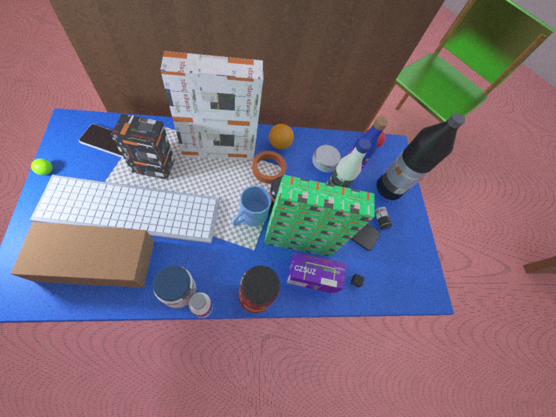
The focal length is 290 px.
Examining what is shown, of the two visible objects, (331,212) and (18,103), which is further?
(18,103)

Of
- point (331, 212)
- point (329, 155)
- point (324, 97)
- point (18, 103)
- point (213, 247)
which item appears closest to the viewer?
point (331, 212)

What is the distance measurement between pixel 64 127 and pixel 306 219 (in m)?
0.76

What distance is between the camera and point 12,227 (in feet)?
2.31

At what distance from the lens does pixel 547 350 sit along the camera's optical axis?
157.4cm

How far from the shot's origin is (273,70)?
1073mm

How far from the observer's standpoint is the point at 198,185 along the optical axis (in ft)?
2.70

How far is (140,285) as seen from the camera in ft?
2.17

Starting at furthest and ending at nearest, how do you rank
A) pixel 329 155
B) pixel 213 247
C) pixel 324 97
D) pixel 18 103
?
pixel 18 103 → pixel 324 97 → pixel 329 155 → pixel 213 247

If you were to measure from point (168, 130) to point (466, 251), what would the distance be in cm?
178.5

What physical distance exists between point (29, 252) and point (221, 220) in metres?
0.41

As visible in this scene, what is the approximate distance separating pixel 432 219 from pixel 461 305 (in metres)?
0.51

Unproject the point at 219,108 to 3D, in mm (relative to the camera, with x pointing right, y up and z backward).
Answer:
(-138, 236, -686)

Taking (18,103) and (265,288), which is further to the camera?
(18,103)

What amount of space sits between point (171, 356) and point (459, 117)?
1.40m

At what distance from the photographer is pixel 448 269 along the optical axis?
169.6 centimetres

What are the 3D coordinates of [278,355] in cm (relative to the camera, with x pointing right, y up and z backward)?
(0.2, -69.2, -137.5)

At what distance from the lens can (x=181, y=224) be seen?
74.9 cm

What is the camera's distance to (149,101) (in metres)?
1.19

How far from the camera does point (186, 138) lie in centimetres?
78.1

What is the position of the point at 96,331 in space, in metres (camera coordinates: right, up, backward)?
(-0.814, -0.553, -1.309)

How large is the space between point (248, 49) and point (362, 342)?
1.39m
